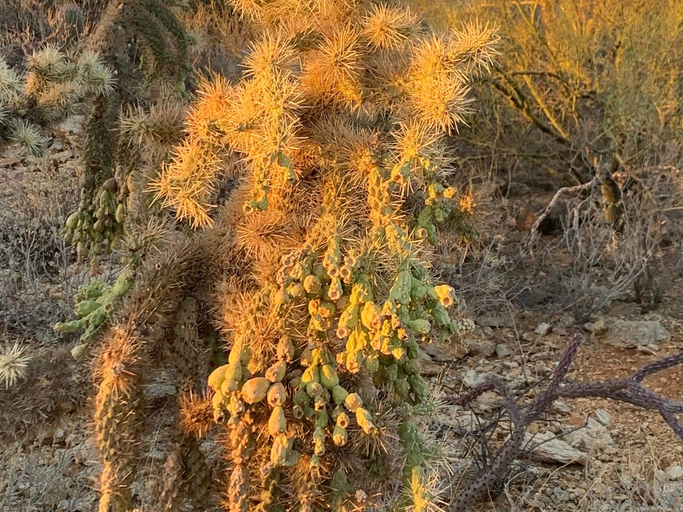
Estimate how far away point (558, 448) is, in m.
3.594
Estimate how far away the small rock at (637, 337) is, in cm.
473.0
